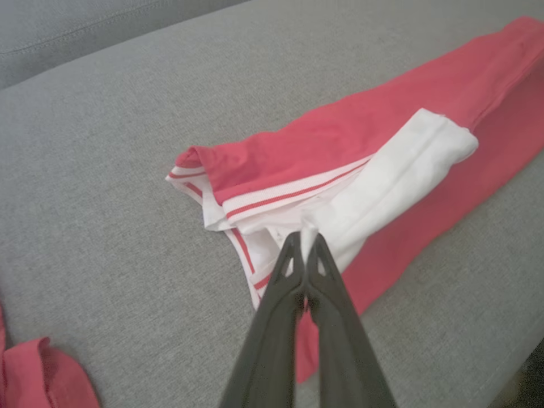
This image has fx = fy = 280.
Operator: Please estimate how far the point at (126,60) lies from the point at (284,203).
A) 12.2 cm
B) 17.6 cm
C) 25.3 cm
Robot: C
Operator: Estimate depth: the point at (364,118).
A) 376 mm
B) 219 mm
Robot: B
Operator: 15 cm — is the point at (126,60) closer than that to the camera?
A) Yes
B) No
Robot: B
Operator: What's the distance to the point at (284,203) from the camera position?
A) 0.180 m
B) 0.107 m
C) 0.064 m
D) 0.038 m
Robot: A
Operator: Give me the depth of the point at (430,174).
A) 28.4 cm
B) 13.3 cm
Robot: B
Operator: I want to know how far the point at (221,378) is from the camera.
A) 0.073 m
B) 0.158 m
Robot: B
